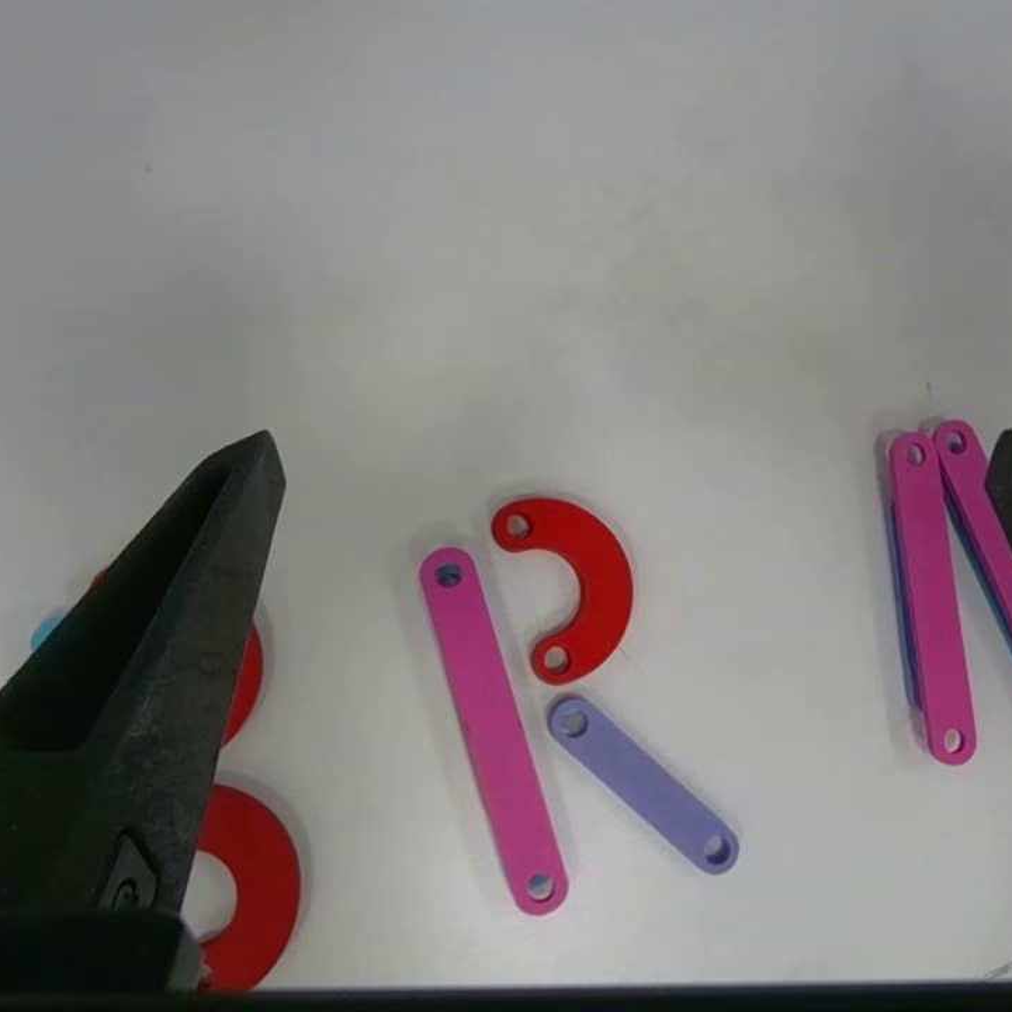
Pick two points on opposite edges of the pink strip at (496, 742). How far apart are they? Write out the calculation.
Actual span ≈ 13.1 cm
Edge pixels: (440, 550), (546, 912)
Span in the image = √((546 − 440)² + (912 − 550)²) = 377 px
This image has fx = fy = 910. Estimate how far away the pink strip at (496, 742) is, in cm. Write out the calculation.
Depth = focal length × actual span ÷ span in the image = 910 × 13.1 ÷ 377 = 31.6 cm
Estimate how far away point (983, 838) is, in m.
0.356
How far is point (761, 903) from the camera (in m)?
0.336
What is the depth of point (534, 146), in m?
0.358
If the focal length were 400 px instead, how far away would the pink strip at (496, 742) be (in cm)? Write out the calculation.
Depth = focal length × actual span ÷ span in the image = 400 × 13.1 ÷ 377 = 13.9 cm
